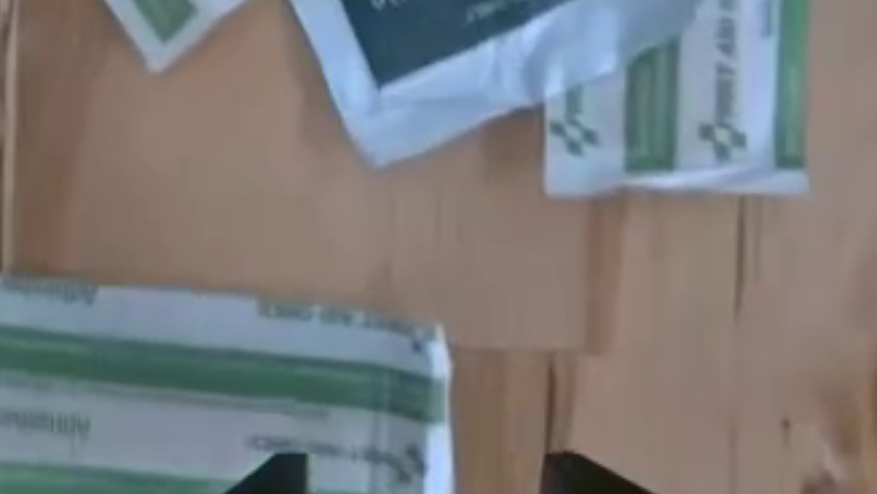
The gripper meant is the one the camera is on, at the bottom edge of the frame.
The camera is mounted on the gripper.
[request] How far is the fingertip position from the green-striped packet at (151, 406) in inches? No need to be exact.
[reply] 2 in
